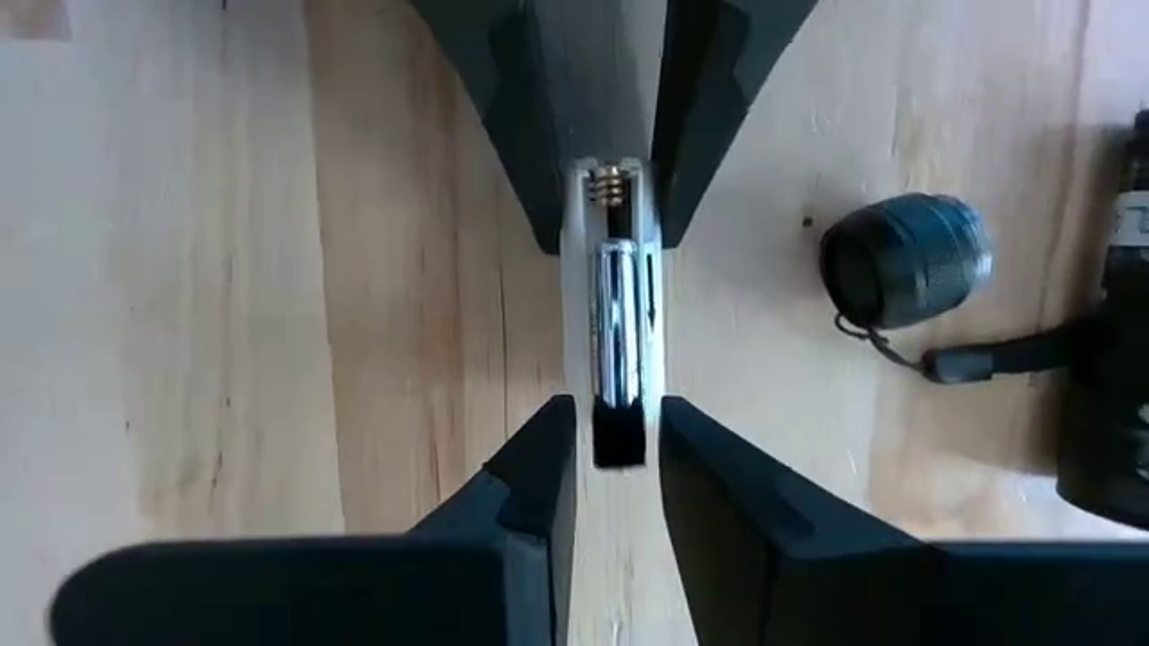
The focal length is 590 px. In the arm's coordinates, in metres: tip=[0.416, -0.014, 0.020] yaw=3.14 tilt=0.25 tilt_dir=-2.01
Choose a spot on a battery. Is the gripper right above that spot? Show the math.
Battery: pixel (623, 341)
Going straight down, the gripper lands at: (626, 418)
Offset right in the image: about 0.000 m
Offset up in the image: about 0.015 m
Image right, in the arm's axes = (cos(yaw), sin(yaw)) = (cos(3.14), sin(3.14)) = (-1.000, 0.002)
Image up, in the arm's axes = (-sin(yaw), cos(yaw)) = (-0.002, -1.000)
Move = offset right * image right + offset up * image up = 0.000 * (-1.000, 0.002) + 0.015 * (-0.002, -1.000) = (0.000, -0.015) m
Goal = tip + move = (0.416, -0.014) + (0.000, -0.015) = (0.416, -0.029) m
Distance to move = sqrt(0.000^2 + (-0.015)^2) = 0.015 m
Lined up (within 0.02 m)? 0.015 < 0.02, so yes
